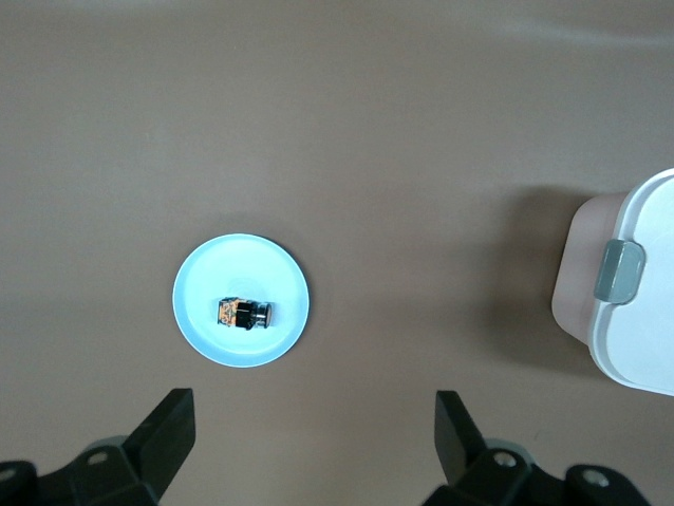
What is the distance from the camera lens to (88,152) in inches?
21.81

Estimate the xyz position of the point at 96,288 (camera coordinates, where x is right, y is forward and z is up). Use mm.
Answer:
(-338, 573, -51)

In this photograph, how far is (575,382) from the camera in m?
0.59

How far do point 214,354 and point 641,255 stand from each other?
527 mm

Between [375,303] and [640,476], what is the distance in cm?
48.1

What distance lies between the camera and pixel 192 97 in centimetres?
54.6

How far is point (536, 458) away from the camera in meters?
0.60

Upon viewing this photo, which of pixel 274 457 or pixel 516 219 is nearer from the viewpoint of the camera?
pixel 516 219

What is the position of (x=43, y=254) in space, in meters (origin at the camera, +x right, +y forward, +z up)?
(-0.408, 0.568, -0.002)

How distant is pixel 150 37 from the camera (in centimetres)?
53.8

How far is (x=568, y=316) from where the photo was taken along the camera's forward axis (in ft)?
1.68

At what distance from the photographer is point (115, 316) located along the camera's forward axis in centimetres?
57.8

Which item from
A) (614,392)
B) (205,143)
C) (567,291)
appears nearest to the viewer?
(567,291)

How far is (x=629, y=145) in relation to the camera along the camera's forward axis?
1.807 feet

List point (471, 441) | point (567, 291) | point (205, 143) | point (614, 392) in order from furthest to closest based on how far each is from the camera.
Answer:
point (614, 392)
point (205, 143)
point (567, 291)
point (471, 441)

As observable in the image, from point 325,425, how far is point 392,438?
100mm

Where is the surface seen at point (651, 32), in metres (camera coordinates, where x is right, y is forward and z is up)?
(0.413, 0.536, 0.290)

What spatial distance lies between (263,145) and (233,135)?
0.136 ft

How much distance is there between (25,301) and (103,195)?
18.9 cm

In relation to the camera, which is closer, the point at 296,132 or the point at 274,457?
the point at 296,132

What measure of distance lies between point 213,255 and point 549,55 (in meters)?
0.52

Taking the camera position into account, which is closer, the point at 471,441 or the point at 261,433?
the point at 471,441

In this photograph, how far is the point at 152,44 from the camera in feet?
1.77
